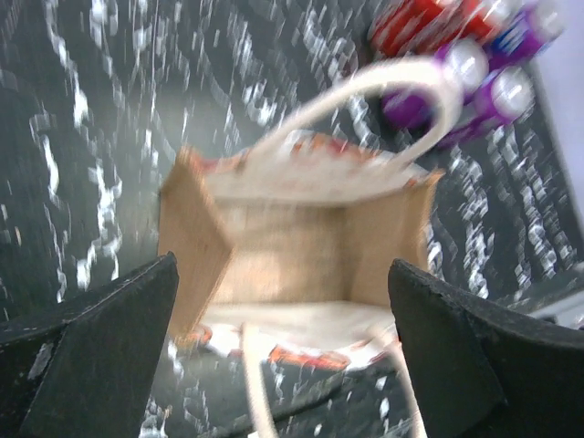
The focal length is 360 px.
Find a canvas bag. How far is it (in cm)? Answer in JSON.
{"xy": [301, 219], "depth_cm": 41.0}
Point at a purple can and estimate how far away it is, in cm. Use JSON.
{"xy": [406, 107], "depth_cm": 44.6}
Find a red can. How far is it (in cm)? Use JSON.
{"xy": [406, 23], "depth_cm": 43.1}
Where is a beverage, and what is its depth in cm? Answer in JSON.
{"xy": [505, 95], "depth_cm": 40.3}
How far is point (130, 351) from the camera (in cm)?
10.6
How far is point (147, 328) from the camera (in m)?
0.118
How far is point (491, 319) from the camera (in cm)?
8.2
